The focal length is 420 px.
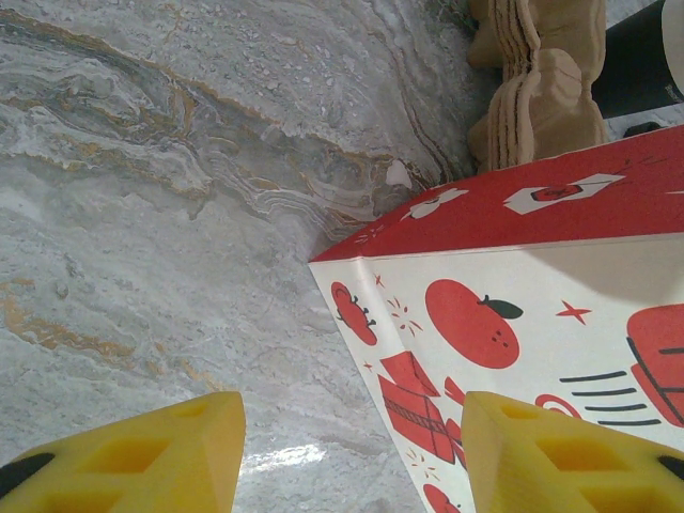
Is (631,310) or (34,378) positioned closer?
(631,310)

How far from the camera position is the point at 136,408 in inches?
7.40

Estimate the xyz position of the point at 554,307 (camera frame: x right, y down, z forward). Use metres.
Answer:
(0.059, 0.014, 0.120)

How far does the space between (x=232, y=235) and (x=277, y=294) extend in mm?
39

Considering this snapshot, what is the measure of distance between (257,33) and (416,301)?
16.9 cm

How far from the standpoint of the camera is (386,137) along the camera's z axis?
0.893 ft

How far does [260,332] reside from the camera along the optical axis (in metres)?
0.22

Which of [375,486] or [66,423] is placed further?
[375,486]

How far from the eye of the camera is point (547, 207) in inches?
5.55

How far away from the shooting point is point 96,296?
0.596 feet

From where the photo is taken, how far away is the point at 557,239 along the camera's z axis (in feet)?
0.37

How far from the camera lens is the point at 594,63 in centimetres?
30.1

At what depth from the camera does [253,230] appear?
22.1cm

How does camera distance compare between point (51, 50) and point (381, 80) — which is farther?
point (381, 80)

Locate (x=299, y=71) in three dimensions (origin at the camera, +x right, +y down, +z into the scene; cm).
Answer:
(-2.7, -10.7, 24.0)

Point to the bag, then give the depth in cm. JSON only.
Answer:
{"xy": [513, 299], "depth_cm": 13.1}

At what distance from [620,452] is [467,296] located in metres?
0.09

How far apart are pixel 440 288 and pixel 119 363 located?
0.472 ft
